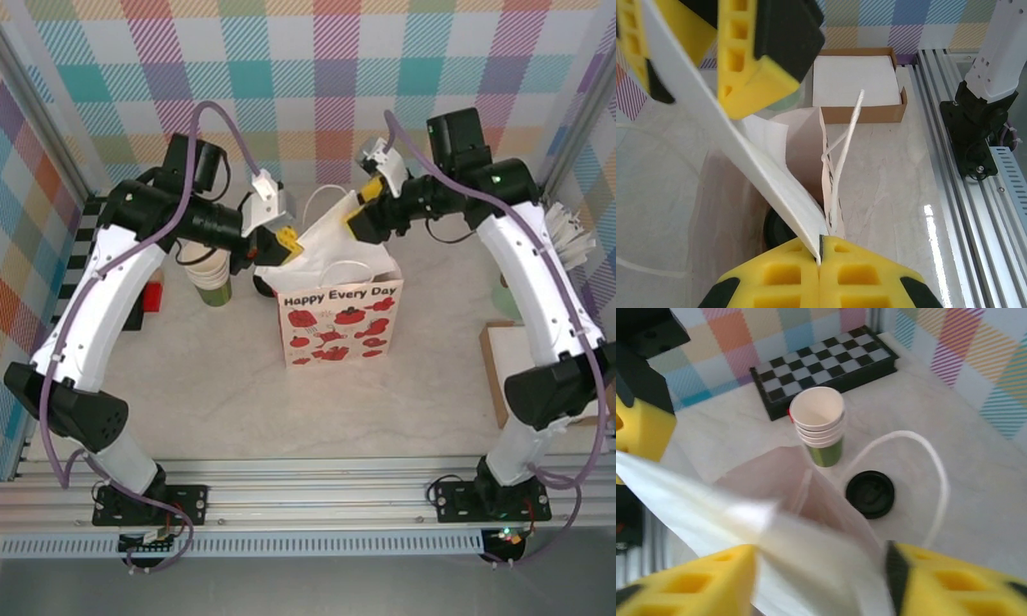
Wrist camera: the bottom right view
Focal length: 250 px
Operator: closer to camera: the checkerboard at pixel (x=828, y=369) or the takeout coffee at pixel (x=825, y=429)?
Robot: The takeout coffee
Operator: the takeout coffee at pixel (x=825, y=429) broader than 6 inches
Robot: No
